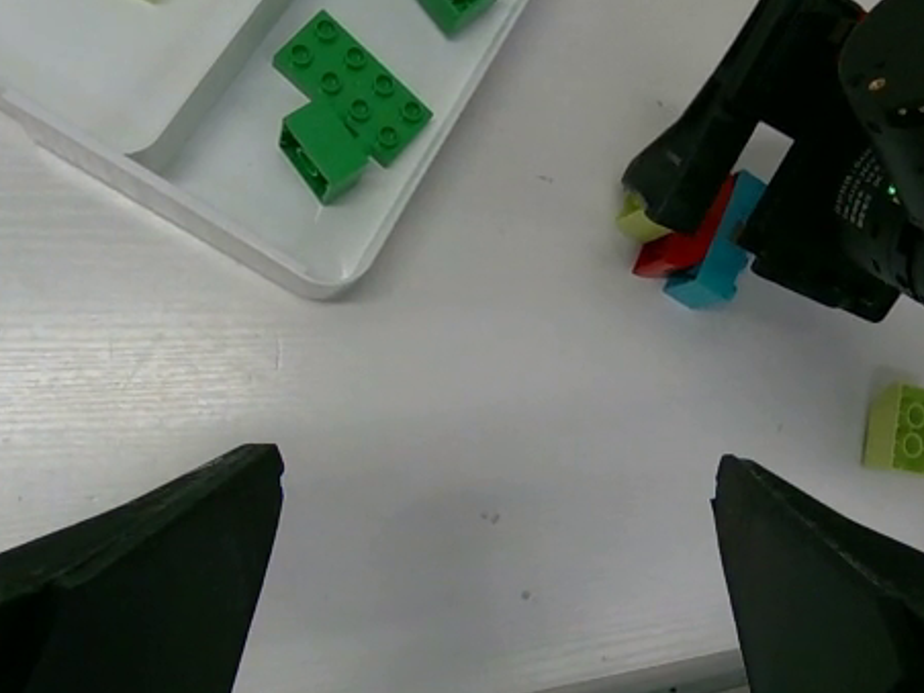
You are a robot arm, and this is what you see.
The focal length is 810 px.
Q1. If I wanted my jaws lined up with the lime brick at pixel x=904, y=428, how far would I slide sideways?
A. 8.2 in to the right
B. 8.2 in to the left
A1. A. 8.2 in to the right

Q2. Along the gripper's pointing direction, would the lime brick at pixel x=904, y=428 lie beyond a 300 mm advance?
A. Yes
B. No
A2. B. No

